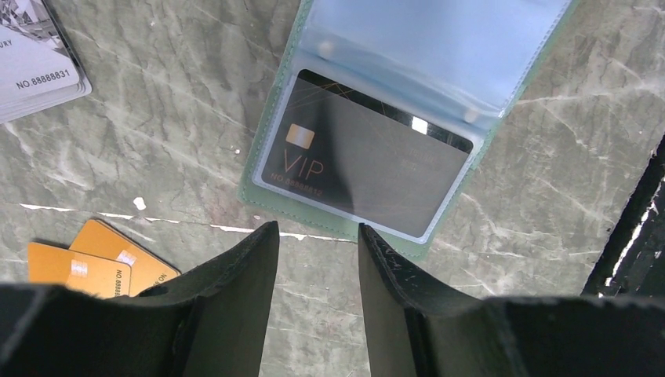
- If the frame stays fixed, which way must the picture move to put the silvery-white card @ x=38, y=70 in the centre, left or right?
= right
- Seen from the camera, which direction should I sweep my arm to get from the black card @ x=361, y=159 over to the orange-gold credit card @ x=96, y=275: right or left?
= left
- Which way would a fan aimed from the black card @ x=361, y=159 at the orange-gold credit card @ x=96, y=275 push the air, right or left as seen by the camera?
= left
